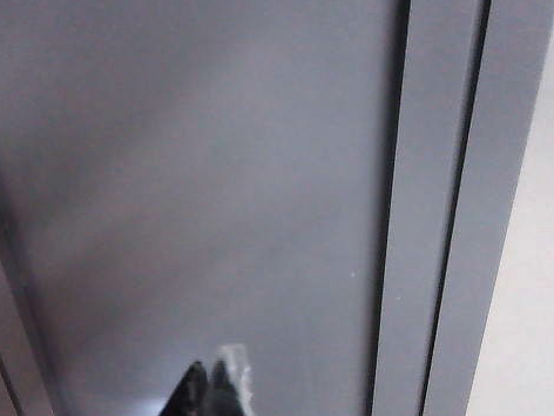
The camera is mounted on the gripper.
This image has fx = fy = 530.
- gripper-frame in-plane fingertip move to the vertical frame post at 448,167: right: 9.6cm, then down: 5.4cm
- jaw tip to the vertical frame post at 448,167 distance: 19.3cm
